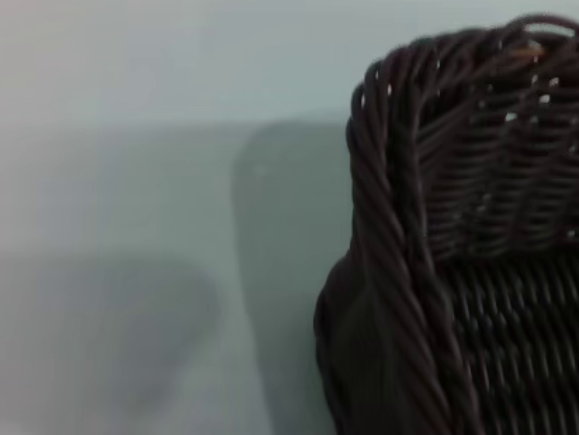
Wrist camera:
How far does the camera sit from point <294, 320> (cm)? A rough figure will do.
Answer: 29 cm.
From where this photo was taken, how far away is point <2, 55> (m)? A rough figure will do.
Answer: 0.30 m.
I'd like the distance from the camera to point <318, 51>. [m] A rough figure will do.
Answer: 0.34 m.
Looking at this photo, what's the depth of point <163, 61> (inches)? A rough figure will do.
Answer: 13 in.
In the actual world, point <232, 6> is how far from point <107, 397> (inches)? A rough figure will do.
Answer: 6 in.
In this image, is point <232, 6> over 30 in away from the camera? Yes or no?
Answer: No.
